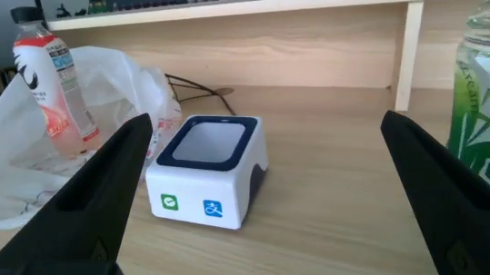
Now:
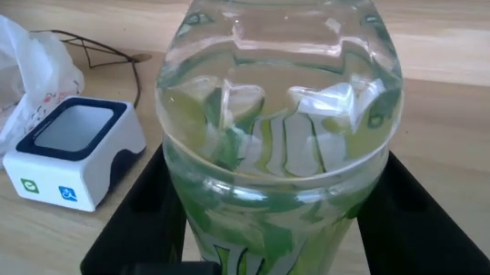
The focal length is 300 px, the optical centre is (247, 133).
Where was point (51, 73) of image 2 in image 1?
[161, 100]
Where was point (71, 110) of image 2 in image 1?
[198, 127]
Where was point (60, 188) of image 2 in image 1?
[205, 202]
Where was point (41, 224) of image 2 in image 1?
[183, 243]
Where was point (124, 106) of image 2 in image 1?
[254, 120]
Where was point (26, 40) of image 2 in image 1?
[138, 71]
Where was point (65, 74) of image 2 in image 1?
[170, 103]
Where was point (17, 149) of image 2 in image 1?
[158, 163]
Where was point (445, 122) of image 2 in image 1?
out of view
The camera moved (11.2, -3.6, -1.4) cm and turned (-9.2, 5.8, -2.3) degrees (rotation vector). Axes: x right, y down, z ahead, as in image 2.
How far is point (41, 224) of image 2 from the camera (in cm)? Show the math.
Same point in image 1: (183, 243)
Lens distortion: small
Corrected for the turn = (183, 243) rotated by (9.2, -5.8, 2.3) degrees = (151, 190)
Parallax in x = 151 - 41 = 110 px
Pixels from centre = 151 - 247 = -96 px
Depth = (focal length * move right - pixels from centre * move ahead) / parallax = (300 * 11.2 - (-96) * (-1.4)) / 110 = (3360 - 134.4) / 110 = 3225.6 / 110 = 29.3 cm
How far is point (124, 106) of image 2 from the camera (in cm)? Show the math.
Same point in image 1: (254, 120)
Lens distortion: small
Corrected for the turn = (254, 120) rotated by (9.2, -5.8, 2.3) degrees = (225, 71)
Parallax in x = 225 - 124 = 101 px
Pixels from centre = 225 - 247 = -22 px
Depth = (focal length * move right - pixels from centre * move ahead) / parallax = (300 * 11.2 - (-22) * (-1.4)) / 101 = (3360 - 30.8) / 101 = 3329.2 / 101 = 33.0 cm
